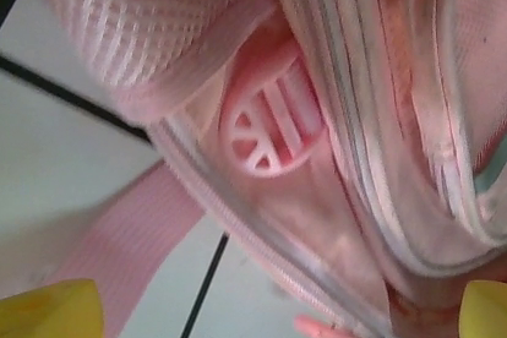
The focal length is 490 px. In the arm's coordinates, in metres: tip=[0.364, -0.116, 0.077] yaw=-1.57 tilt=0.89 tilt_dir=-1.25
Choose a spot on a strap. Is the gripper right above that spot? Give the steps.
Strap: at (129, 243)
Spot straight below the gripper: (103, 220)
Offset right in the image ≈ 0.007 m
Offset up in the image ≈ -0.009 m
Image right, in the arm's axes = (cos(yaw), sin(yaw)) = (cos(-1.57), sin(-1.57)) = (0.001, -1.000)
Image up, in the arm's axes = (-sin(yaw), cos(yaw)) = (1.000, 0.001)
Move = offset right × image right + offset up × image up = 0.007 × (0.001, -1.000) + (-0.009) × (1.000, 0.001) = (-0.009, -0.007) m
Target = tip + move = (0.364, -0.116) + (-0.009, -0.007) = (0.355, -0.123) m
Distance to move = √((-0.009)² + (-0.007)²) = 0.011 m
Lined up (within 0.02 m)? 0.011 < 0.02, so yes
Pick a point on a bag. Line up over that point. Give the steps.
Bag: at (385, 43)
Spot straight below the gripper: (103, 220)
Offset right in the image ≈ 0.064 m
Offset up in the image ≈ 0.048 m
Image right, in the arm's axes = (cos(yaw), sin(yaw)) = (cos(-1.57), sin(-1.57)) = (0.001, -1.000)
Image up, in the arm's axes = (-sin(yaw), cos(yaw)) = (1.000, 0.001)
Move = offset right × image right + offset up × image up = 0.064 × (0.001, -1.000) + 0.048 × (1.000, 0.001) = (0.048, -0.064) m
Target = tip + move = (0.364, -0.116) + (0.048, -0.064) = (0.412, -0.180) m
Distance to move = √(0.048² + (-0.064)²) = 0.080 m
Lined up already (within 0.02 m)? 0.080 ≥ 0.02, so no
